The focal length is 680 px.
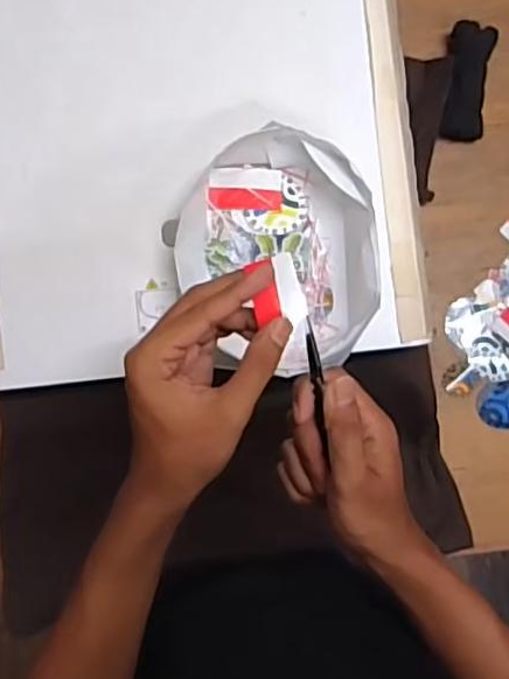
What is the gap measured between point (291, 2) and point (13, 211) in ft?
1.014

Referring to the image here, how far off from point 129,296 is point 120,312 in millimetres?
15

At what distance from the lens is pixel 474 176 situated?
0.779m

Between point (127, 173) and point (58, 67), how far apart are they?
113 mm

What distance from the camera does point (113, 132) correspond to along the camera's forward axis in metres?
0.596

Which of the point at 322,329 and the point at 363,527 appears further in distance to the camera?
the point at 322,329

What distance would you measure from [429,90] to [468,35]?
6.9 centimetres

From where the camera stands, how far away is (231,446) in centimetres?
39.5

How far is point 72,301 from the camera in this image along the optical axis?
0.587m

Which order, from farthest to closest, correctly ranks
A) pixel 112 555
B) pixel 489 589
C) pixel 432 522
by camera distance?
pixel 489 589 > pixel 432 522 > pixel 112 555

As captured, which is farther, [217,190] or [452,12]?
[452,12]

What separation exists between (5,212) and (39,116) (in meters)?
0.091

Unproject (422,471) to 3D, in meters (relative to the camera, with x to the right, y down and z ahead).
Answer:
(0.181, 0.144, 0.744)

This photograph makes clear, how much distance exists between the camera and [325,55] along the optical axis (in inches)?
24.00

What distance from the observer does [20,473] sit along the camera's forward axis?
2.224 ft

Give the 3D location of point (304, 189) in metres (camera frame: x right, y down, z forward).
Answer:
(0.043, -0.130, 0.591)

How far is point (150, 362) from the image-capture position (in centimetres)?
38.7

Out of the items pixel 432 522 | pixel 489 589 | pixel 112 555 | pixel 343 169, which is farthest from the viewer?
pixel 489 589

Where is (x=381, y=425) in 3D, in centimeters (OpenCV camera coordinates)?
(8.0, 5.4, 43.4)

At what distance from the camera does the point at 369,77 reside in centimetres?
60.6

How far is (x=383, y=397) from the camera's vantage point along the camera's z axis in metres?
0.706

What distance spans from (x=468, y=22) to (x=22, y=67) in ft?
1.576

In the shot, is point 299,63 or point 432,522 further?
point 432,522
